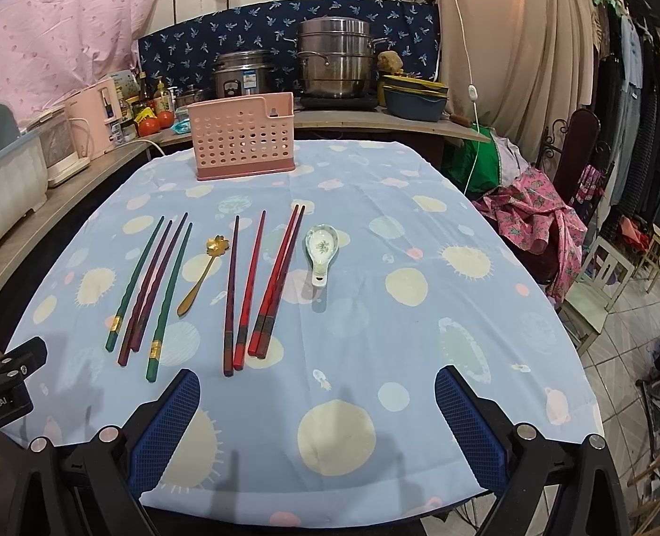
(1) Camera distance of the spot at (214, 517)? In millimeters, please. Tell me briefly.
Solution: The spot at (214, 517) is at a depth of 121 millimeters.
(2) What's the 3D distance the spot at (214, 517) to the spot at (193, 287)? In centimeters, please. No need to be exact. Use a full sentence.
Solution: The 3D distance between the spot at (214, 517) and the spot at (193, 287) comes to 22 centimeters.
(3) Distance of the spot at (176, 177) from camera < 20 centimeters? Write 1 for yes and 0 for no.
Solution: 0
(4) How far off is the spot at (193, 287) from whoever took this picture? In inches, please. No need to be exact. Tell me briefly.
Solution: The depth of the spot at (193, 287) is 11 inches.
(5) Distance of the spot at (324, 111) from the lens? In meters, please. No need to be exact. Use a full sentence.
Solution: The spot at (324, 111) lies at roughly 0.92 meters from the camera.
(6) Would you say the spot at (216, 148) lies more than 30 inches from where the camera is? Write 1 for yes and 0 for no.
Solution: 0
